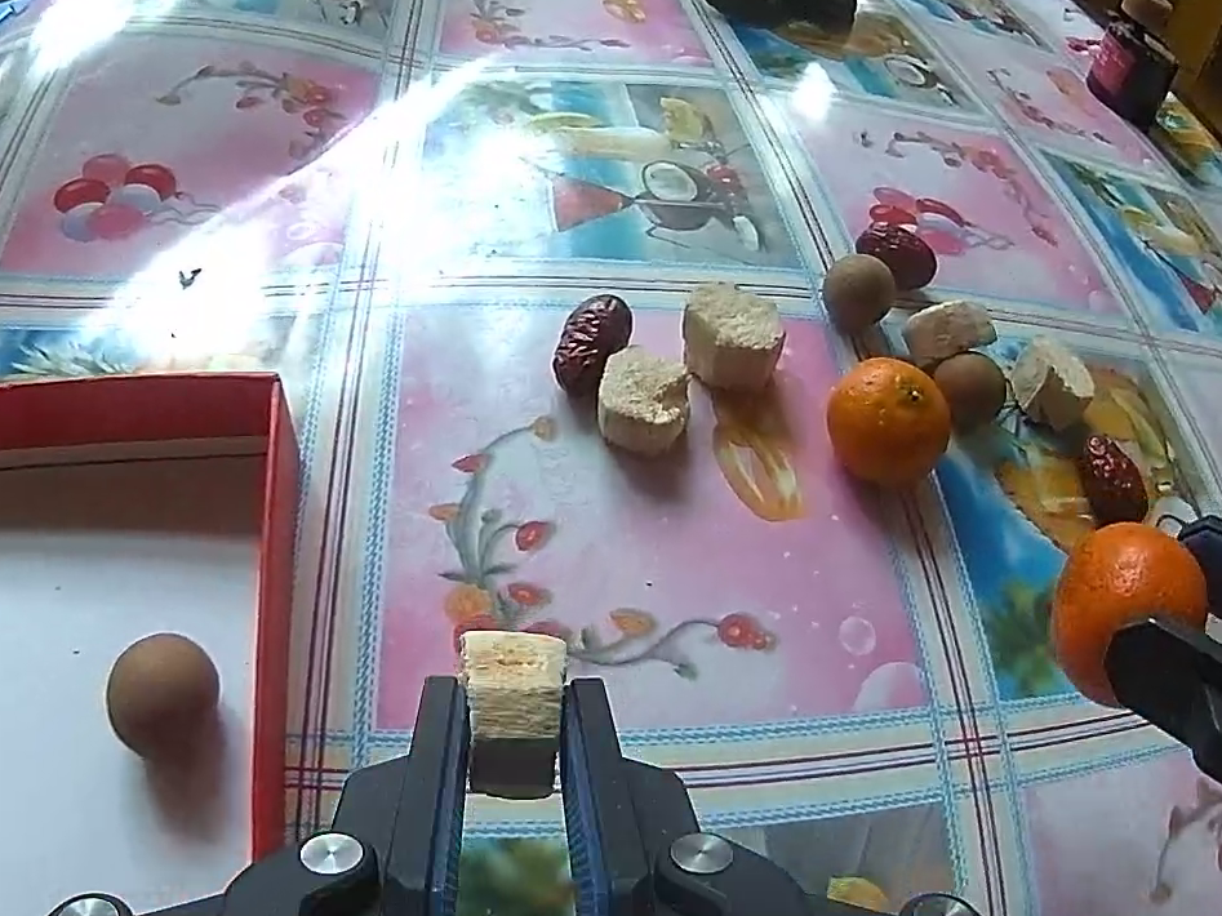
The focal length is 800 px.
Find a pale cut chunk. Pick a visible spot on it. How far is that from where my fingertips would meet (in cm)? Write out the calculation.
Where the fingertips would meet: pixel (507, 724), depth ≈ 13.1 cm
Pale cut chunk: pixel (511, 694), depth ≈ 11.2 cm
Forward = object depth − fingertip depth = 11.2 − 13.1 = -1.9 cm
Right of the fingertips ≈ 0.1 cm
Down from the fingertips ≈ -0.9 cm
Total distance = √(forward² + right² + down²) = √((-1.9)² + 0.1² + (-0.9)²) = 2.1 cm
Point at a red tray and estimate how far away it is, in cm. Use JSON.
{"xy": [272, 578], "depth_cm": 15.7}
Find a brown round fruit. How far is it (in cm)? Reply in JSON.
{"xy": [163, 689], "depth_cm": 14.2}
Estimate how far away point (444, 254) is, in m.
0.24
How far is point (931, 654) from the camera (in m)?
0.17
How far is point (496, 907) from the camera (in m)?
0.14
